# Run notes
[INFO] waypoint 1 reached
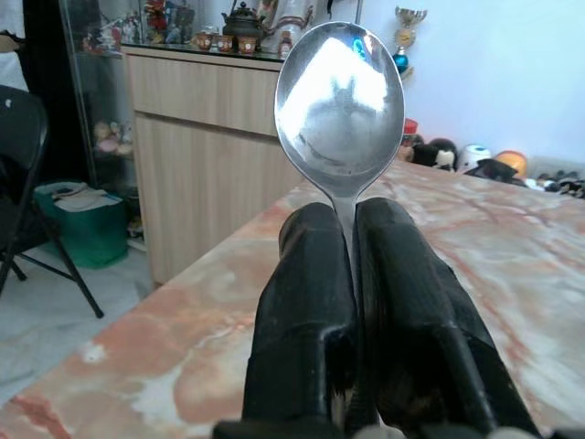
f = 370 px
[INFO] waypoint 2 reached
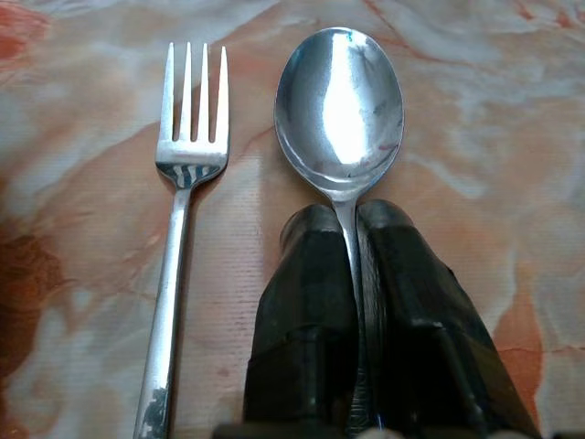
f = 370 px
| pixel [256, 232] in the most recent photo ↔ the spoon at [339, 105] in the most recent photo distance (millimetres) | 49 |
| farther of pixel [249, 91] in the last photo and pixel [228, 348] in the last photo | pixel [249, 91] in the last photo |
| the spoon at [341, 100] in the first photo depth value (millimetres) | 113 |
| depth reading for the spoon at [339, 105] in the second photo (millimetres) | 117 |
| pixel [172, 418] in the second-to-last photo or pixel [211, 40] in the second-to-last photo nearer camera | pixel [172, 418] in the second-to-last photo |
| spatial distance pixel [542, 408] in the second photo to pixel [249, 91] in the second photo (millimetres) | 134 |
